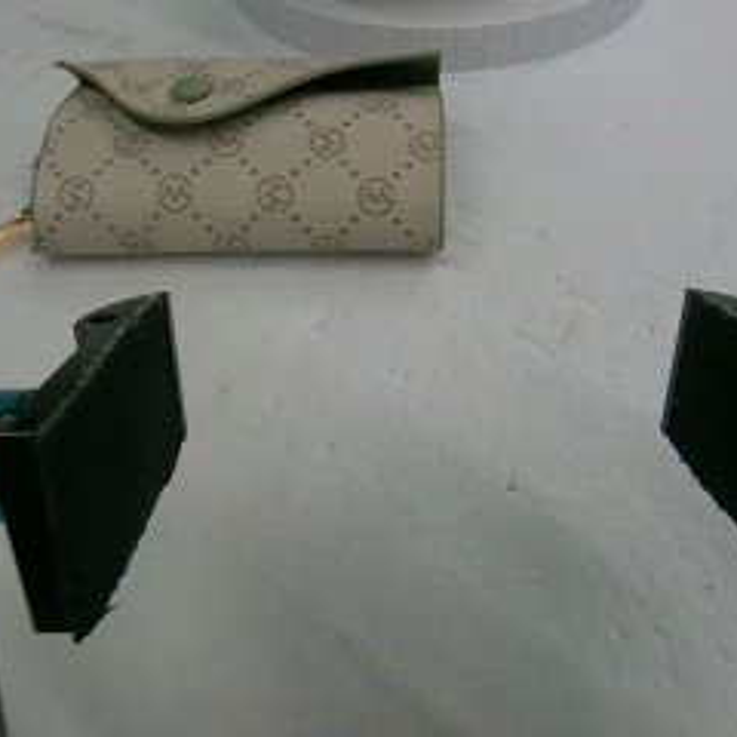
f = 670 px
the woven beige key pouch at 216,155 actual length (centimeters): 10
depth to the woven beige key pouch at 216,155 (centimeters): 16
